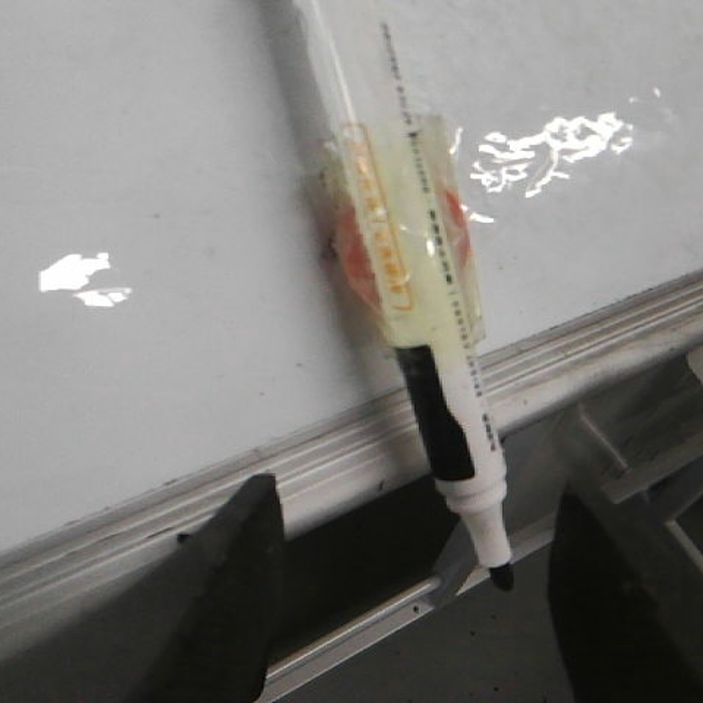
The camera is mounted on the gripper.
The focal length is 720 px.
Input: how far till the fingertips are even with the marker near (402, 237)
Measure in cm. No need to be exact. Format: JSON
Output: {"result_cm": 3}
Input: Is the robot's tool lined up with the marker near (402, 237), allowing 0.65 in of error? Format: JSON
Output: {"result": false}
